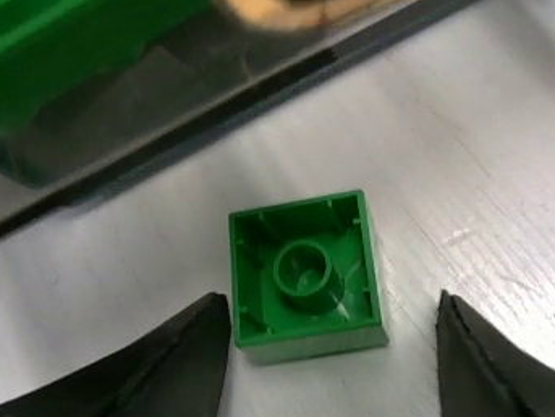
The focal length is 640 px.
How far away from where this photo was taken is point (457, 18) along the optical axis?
182 mm

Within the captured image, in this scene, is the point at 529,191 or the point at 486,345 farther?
the point at 529,191

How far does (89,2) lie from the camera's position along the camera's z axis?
0.258ft

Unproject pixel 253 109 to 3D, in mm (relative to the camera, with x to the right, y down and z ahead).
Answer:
(-7, -29, 188)

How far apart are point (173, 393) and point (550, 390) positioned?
6.2cm

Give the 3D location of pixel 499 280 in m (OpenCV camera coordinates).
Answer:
(0.053, 0.017, 0.147)

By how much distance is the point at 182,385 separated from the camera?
114mm

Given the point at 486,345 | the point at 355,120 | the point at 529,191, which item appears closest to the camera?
the point at 486,345

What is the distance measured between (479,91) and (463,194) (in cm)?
3.2

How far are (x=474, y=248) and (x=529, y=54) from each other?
0.06 metres

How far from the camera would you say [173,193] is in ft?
0.60

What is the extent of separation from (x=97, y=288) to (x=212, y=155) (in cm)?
4.8

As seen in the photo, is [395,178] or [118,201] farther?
[118,201]

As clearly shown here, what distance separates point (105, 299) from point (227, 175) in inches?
1.83

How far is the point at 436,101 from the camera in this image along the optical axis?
0.17m

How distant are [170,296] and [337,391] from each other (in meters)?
0.05

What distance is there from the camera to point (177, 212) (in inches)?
7.09

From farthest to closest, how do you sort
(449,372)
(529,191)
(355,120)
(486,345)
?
(355,120), (529,191), (449,372), (486,345)

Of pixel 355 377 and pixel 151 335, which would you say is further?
pixel 355 377

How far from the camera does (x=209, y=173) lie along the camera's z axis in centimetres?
18.2

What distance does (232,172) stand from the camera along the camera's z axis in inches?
7.11

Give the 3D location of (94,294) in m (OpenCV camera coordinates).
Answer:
(-0.048, 0.023, 0.176)

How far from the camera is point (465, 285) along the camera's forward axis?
14.9cm
